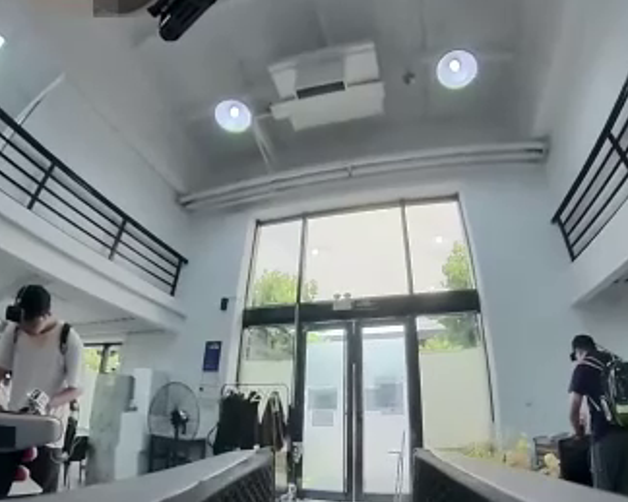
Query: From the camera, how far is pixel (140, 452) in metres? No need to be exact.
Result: 3.0
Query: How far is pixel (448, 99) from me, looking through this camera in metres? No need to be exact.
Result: 4.2
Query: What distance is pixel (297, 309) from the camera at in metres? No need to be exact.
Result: 4.1
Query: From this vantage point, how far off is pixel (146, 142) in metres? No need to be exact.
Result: 4.3
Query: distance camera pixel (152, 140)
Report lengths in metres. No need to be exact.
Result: 4.4
